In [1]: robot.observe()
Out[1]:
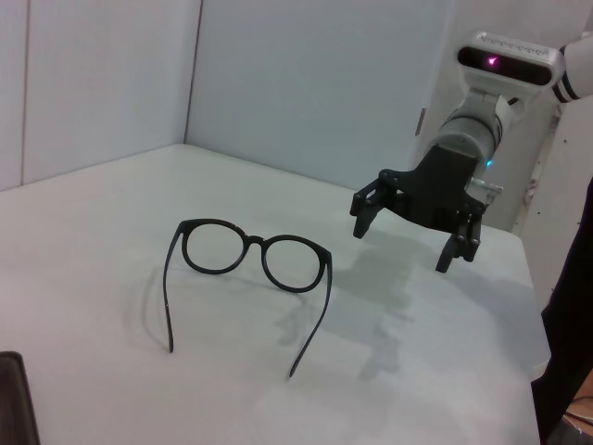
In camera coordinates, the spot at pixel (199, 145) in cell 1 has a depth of 0.995 metres.
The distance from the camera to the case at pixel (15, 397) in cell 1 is 0.318 metres.
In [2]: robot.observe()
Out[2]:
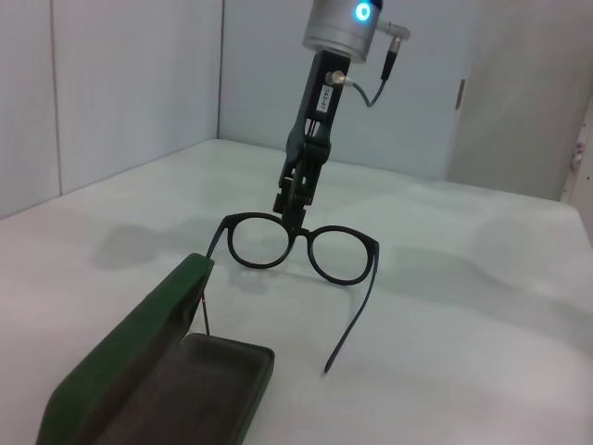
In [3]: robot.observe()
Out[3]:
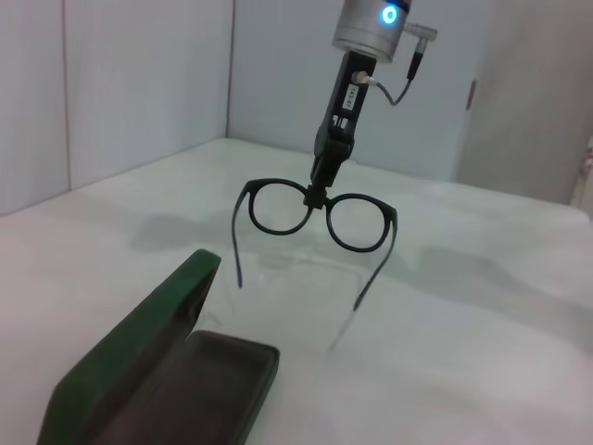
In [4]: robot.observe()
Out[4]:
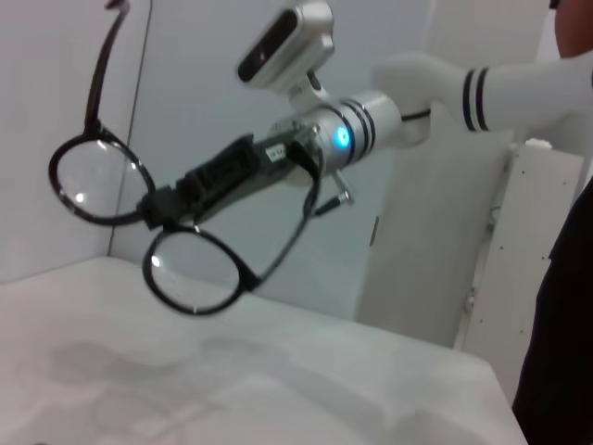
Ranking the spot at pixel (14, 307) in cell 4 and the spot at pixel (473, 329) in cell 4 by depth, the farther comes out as the spot at pixel (473, 329) in cell 4.
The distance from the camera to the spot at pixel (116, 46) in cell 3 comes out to 0.660 metres.
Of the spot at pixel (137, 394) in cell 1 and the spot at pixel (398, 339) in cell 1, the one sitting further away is the spot at pixel (398, 339) in cell 1.
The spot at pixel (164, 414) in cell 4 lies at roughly 0.455 metres from the camera.
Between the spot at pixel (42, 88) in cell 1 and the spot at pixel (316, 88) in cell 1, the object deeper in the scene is the spot at pixel (316, 88) in cell 1.
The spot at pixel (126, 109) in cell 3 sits 0.704 metres from the camera.
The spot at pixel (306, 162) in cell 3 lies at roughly 0.891 metres from the camera.
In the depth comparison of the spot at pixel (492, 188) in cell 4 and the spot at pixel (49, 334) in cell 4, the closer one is the spot at pixel (49, 334) in cell 4.
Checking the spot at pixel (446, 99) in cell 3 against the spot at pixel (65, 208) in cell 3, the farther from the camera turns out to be the spot at pixel (446, 99) in cell 3.
